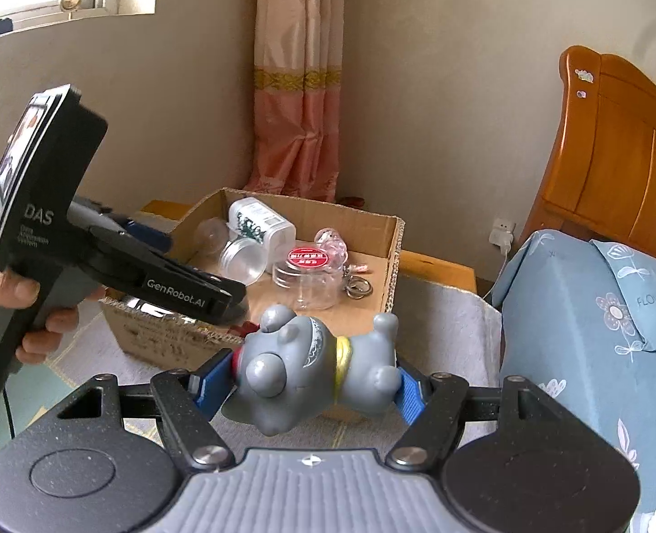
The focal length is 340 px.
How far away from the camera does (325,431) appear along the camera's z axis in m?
0.263

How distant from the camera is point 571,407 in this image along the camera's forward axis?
17.91 inches

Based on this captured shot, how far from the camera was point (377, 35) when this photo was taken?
2.974 ft

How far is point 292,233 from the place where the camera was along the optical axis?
15.10 inches

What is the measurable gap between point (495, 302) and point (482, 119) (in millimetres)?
611

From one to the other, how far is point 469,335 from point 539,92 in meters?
0.954

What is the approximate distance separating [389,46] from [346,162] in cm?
46.0

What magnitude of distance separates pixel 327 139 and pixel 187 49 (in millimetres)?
483

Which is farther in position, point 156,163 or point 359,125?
point 359,125

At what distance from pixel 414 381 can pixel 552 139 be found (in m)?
1.181

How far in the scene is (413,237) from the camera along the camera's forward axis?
50.74 inches

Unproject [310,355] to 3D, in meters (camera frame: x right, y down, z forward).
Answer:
(-0.006, 0.030, 0.112)

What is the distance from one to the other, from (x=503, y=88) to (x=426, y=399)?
1137mm

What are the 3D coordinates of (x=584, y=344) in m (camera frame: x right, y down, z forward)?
(0.517, 0.148, 0.517)

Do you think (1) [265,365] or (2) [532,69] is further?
(2) [532,69]

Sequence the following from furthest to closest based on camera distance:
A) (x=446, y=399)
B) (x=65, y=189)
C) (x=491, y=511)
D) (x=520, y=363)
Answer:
(x=520, y=363)
(x=65, y=189)
(x=446, y=399)
(x=491, y=511)

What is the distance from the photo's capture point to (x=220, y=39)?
0.645 metres

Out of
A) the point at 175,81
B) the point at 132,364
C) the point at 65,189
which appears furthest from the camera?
the point at 175,81

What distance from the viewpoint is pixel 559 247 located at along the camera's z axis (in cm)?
78.9

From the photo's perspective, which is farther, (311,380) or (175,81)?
(175,81)

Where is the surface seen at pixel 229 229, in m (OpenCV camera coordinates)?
(-0.122, -0.047, 0.407)

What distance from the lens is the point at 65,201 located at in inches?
4.05

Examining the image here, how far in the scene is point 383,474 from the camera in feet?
0.168
